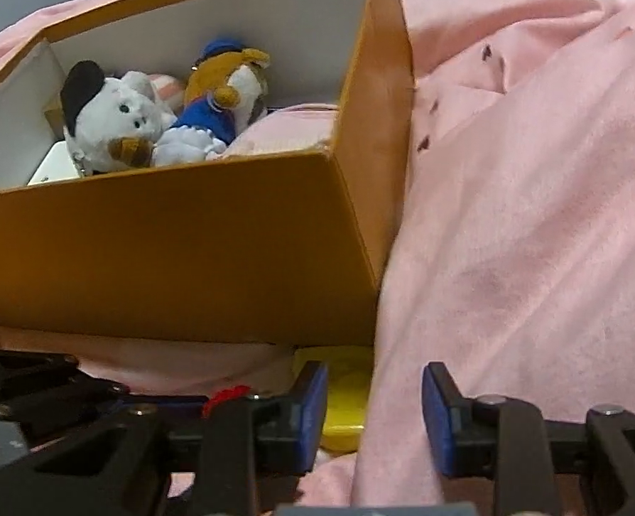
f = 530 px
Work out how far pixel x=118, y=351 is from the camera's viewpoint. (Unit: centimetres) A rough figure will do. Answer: Approximately 28 centimetres
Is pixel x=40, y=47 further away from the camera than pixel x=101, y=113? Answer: Yes
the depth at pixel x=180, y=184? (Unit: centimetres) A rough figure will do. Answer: Approximately 18 centimetres
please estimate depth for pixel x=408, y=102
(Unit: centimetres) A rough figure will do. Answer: Approximately 31 centimetres
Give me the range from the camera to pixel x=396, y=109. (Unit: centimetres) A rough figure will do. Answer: Approximately 27 centimetres
